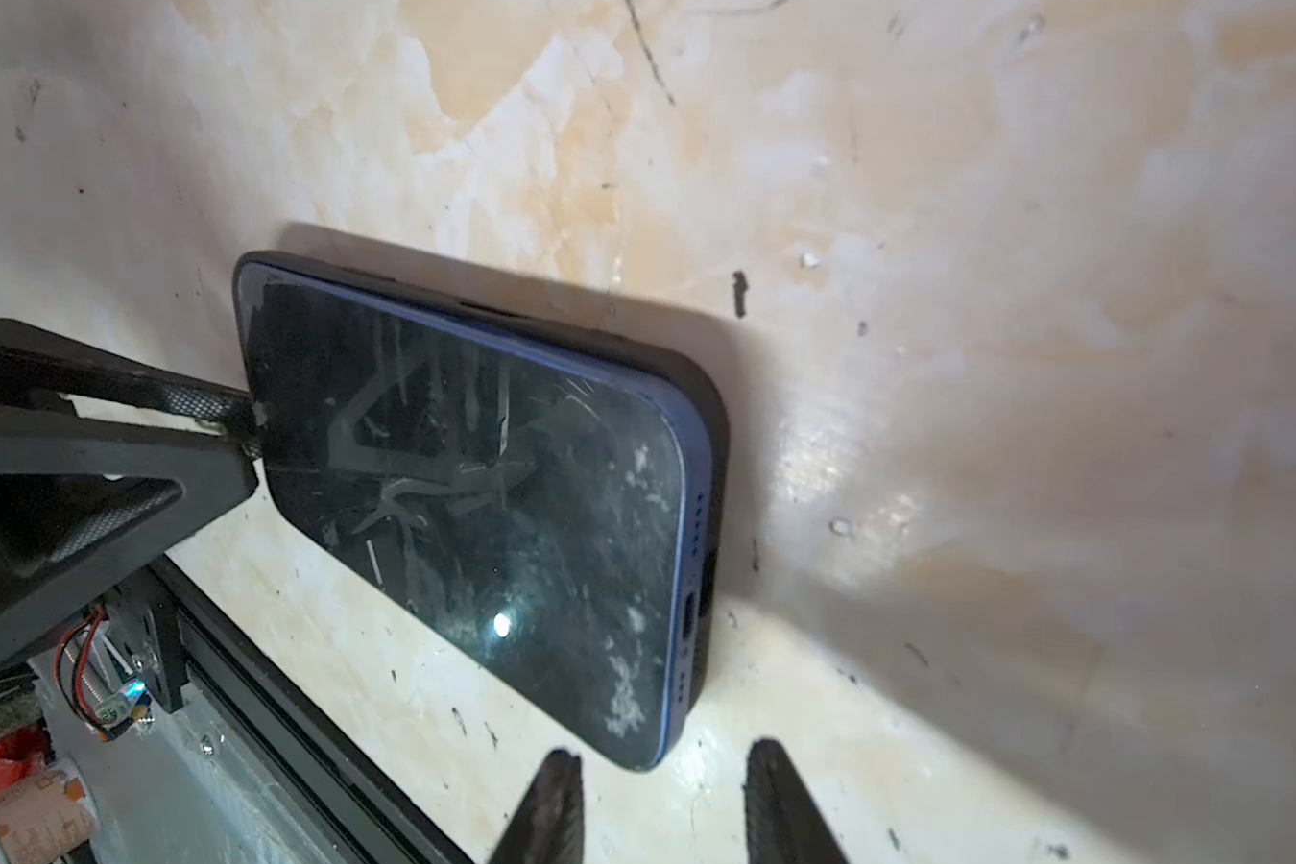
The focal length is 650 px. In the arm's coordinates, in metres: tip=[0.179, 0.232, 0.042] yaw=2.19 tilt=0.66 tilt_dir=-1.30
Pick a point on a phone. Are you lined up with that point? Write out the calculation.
Phone: pixel (497, 453)
Spot straight below the gripper: (754, 662)
Gap right in the picture ≈ -0.045 m
Gap up in the picture ≈ 0.035 m
Picture right, in the arm's axes = (cos(yaw), sin(yaw)) = (cos(2.19), sin(2.19)) = (-0.580, 0.814)
Picture up, in the arm's axes = (-sin(yaw), cos(yaw)) = (-0.814, -0.580)
Move = gap right * picture right + gap up * picture up = -0.045 * (-0.580, 0.814) + 0.035 * (-0.814, -0.580) = (-0.002, -0.057) m
Goal = tip + move = (0.179, 0.232) + (-0.002, -0.057) = (0.177, 0.175) m
Distance to move = sqrt((-0.002)^2 + (-0.057)^2) = 0.057 m
Lined up (within 0.02 m)? 0.057 >= 0.02, so no
